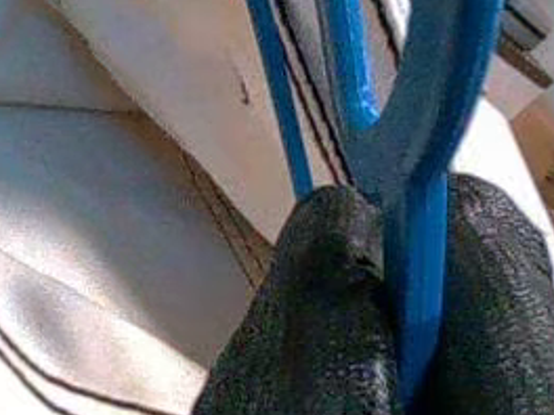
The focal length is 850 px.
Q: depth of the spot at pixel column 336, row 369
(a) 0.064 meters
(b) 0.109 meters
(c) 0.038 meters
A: (a)
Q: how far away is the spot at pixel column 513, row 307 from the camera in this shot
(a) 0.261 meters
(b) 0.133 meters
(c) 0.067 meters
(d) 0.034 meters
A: (c)
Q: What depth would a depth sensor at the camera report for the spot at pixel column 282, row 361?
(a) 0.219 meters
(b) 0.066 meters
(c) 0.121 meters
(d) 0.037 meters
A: (b)
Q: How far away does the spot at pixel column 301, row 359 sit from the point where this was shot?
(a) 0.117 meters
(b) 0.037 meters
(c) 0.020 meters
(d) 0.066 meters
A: (d)
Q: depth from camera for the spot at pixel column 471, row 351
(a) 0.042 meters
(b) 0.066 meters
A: (b)
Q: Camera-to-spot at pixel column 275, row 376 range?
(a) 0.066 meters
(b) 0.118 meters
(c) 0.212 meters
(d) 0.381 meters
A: (a)
